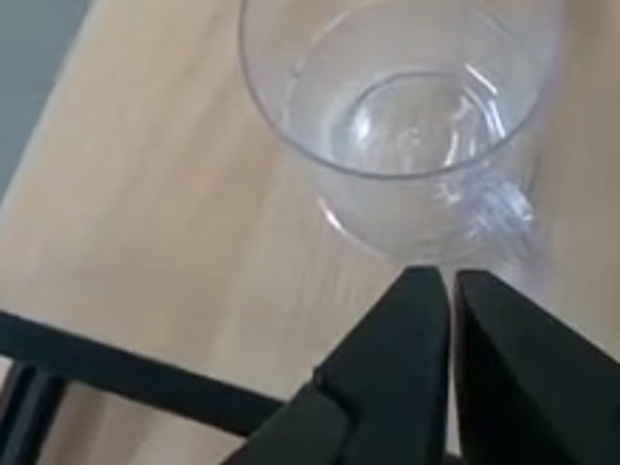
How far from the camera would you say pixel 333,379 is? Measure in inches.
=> roughly 3.0 in
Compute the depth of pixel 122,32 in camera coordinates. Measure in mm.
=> roughly 303 mm
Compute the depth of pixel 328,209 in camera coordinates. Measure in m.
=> roughly 0.274 m
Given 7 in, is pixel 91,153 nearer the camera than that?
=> no
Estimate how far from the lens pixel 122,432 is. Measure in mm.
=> roughly 418 mm
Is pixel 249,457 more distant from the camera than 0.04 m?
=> yes
